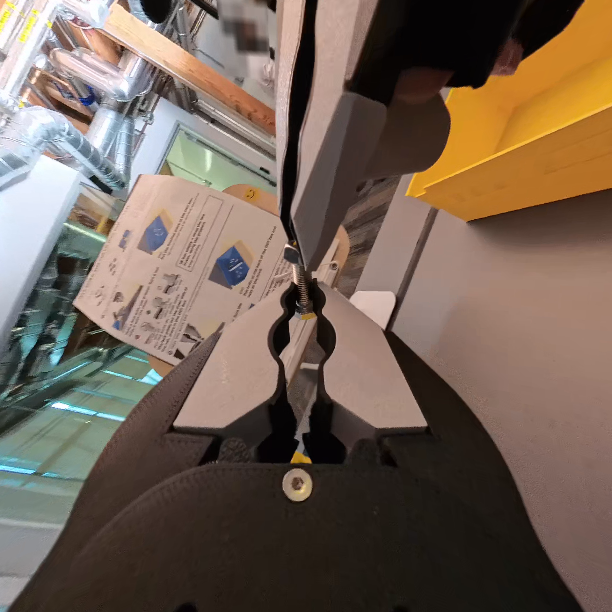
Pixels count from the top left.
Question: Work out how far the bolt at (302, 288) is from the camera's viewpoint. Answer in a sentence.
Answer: The camera is 13.0 cm from the bolt at (302, 288).

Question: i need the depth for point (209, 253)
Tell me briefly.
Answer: Approximately 41.0 cm.

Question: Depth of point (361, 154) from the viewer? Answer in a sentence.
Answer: I'd say 8.1 cm.

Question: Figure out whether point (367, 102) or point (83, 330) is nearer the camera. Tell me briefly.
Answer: Should be point (367, 102).

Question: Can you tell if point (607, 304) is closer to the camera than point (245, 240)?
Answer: Yes.

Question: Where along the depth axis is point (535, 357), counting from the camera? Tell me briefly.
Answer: Somewhere near 23.6 cm.

